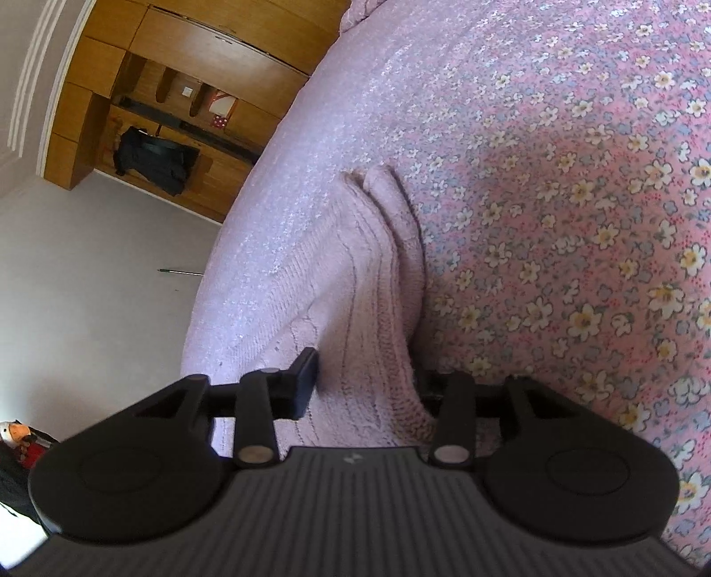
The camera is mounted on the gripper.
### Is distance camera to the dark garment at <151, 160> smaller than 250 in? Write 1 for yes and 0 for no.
1

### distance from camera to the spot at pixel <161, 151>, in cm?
261.0

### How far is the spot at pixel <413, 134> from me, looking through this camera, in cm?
28.2

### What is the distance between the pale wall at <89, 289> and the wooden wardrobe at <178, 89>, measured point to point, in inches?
76.0

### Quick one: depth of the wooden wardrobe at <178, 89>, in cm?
240.8

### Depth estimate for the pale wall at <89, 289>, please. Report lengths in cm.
193.9

